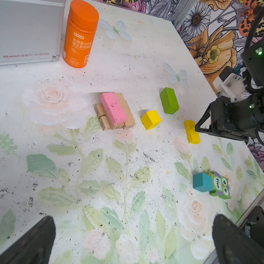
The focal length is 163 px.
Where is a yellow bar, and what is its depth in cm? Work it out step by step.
Position in the image: (191, 131)
Opposite edges: (189, 119), (195, 143)
Size in pixels = √((195 - 189)² + (143 - 119)²) = 25 px
Actual size ≈ 6.5 cm
Depth = focal length × actual size / size in pixels = 163 × 6.5 / 25 = 42.4 cm
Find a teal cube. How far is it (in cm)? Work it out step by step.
Position in the image: (201, 181)
Opposite edges: (201, 172), (203, 192)
Size in pixels = √((203 - 201)² + (192 - 172)²) = 20 px
Actual size ≈ 4.3 cm
Depth = focal length × actual size / size in pixels = 163 × 4.3 / 20 = 35.0 cm
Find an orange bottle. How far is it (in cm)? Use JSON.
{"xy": [79, 33], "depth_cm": 29.9}
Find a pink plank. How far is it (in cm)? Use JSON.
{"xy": [112, 111], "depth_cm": 30.5}
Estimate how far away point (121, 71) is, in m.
0.43
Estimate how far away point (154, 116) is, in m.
0.37
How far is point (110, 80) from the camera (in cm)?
39.9
